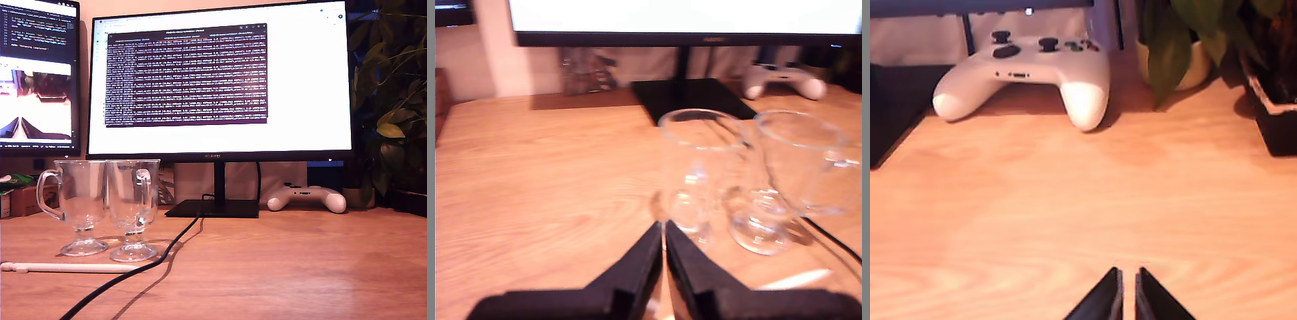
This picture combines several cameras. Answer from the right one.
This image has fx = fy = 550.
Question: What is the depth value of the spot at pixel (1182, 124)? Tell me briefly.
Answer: Roughly 43.8 cm.

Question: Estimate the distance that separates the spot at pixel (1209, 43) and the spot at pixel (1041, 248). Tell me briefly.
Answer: About 22.2 cm, straight-line.

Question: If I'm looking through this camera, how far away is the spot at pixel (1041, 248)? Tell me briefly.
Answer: That's 34.1 cm.

